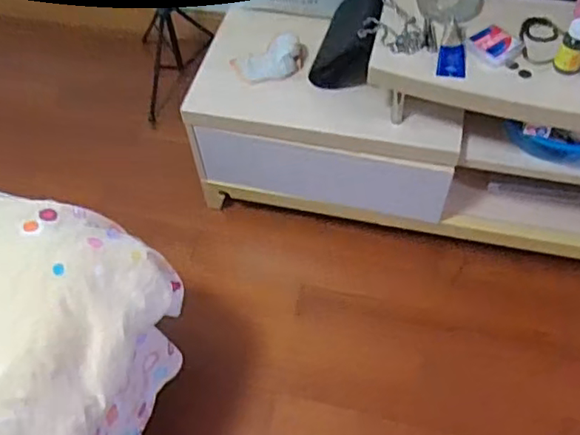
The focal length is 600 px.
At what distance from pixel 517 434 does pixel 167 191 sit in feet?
3.501

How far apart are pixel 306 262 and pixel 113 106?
155.2 cm

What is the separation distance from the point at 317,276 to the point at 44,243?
759mm

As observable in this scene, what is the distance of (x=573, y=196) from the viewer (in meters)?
1.350

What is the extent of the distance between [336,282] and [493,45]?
667 mm

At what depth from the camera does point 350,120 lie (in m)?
1.270

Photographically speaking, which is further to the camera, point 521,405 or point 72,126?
point 72,126

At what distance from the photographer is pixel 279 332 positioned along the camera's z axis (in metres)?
1.418

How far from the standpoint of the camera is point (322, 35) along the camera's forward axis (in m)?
1.375

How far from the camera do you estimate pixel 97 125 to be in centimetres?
268.4

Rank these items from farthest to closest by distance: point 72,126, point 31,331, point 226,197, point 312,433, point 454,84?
point 72,126, point 226,197, point 312,433, point 454,84, point 31,331

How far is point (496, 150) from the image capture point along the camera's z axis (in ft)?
4.044

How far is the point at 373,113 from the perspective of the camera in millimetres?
1260

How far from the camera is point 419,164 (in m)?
1.229

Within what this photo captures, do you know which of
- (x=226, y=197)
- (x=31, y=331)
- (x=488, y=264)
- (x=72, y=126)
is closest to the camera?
(x=31, y=331)

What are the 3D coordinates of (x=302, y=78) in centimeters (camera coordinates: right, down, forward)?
(2.7, -30.5, 130.9)

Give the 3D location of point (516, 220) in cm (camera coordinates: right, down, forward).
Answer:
(54.4, 0.8, 143.3)

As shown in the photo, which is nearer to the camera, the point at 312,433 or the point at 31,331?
the point at 31,331

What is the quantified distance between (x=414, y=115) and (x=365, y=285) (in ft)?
1.509

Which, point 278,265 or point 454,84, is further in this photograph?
point 278,265

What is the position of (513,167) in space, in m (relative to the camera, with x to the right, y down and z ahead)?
(0.470, -0.105, 1.255)

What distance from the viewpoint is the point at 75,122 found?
105.37 inches

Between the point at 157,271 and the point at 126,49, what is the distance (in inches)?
70.59
